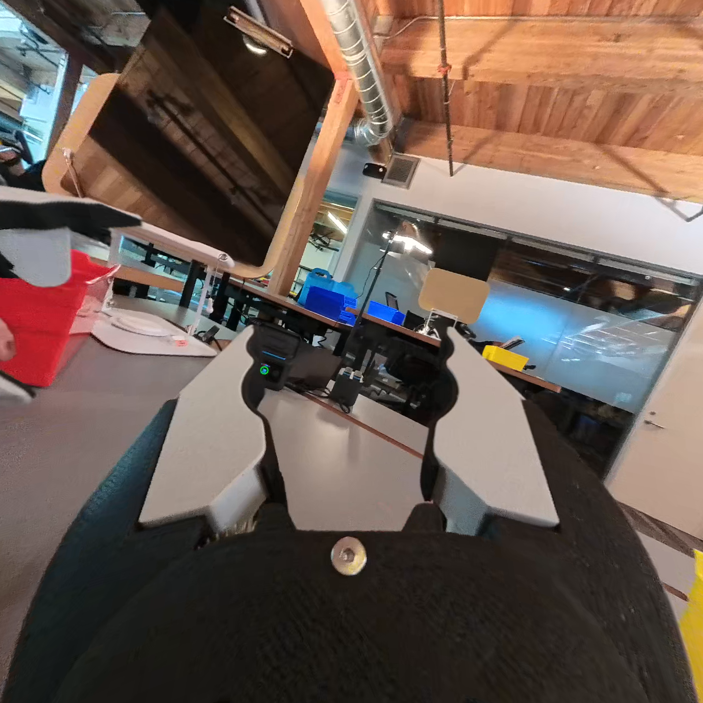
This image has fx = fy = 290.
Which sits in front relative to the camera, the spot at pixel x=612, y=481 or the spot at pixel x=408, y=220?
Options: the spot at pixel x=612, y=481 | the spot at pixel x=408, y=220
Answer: the spot at pixel x=612, y=481
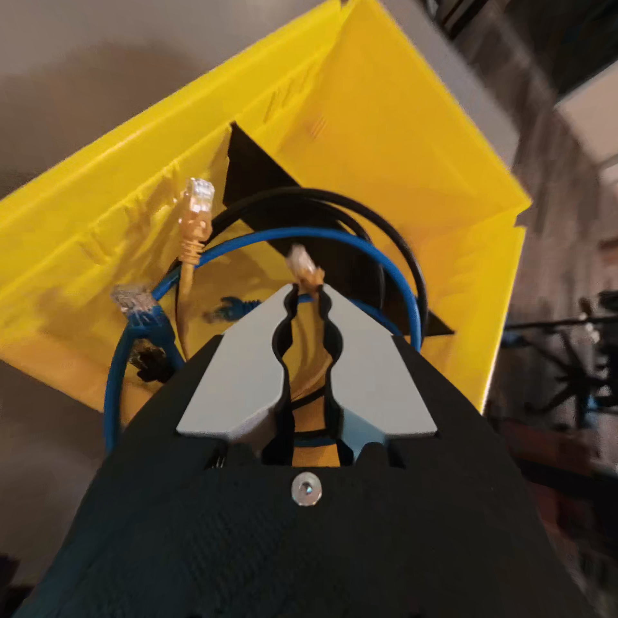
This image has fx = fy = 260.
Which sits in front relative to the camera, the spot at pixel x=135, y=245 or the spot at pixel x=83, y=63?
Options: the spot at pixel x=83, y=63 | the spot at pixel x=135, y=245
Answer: the spot at pixel x=135, y=245
